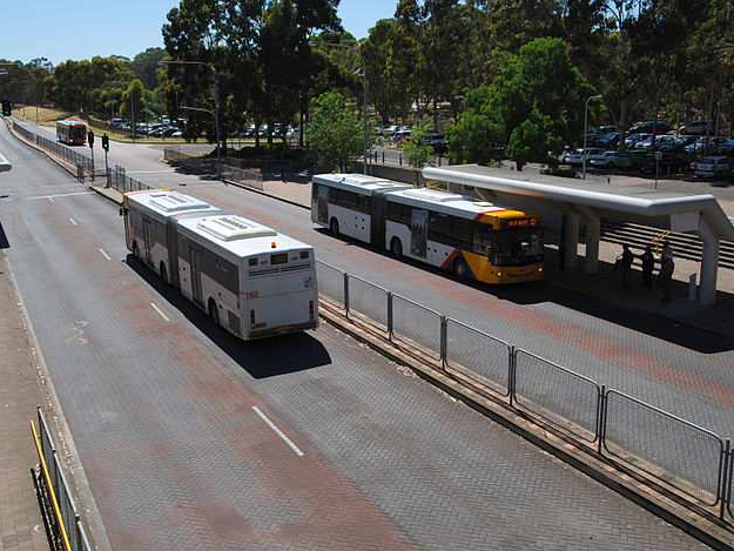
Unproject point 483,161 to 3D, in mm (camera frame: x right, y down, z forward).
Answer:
(6184, -6087, 38981)

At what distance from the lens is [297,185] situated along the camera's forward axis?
168 ft

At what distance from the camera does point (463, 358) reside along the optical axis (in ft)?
53.7

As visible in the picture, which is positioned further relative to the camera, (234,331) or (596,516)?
(234,331)

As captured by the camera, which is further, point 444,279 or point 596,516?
point 444,279

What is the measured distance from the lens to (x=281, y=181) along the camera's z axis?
174ft

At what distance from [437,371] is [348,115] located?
36.5 m

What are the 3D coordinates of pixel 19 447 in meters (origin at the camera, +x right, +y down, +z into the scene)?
(-6.47, 3.19, 13.12)

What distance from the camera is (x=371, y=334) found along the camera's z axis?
18975 millimetres

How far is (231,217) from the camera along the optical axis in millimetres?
21448

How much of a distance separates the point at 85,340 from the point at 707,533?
49.8 feet

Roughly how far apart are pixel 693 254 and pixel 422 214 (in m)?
10.5

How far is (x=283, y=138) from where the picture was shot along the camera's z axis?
6429 cm

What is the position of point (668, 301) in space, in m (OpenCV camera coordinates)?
(9.19, 0.79, 22.60)

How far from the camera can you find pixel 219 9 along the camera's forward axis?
61.9 metres

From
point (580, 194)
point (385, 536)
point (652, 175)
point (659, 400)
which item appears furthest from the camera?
point (652, 175)

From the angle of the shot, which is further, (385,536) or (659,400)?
(659,400)

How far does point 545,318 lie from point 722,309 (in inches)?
209

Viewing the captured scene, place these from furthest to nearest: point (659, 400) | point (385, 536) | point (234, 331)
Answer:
point (234, 331), point (659, 400), point (385, 536)

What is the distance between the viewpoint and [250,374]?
55.1 feet

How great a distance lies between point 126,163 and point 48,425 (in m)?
53.8

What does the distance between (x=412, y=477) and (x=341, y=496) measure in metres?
1.31

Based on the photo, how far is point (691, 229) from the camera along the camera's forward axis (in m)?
21.0
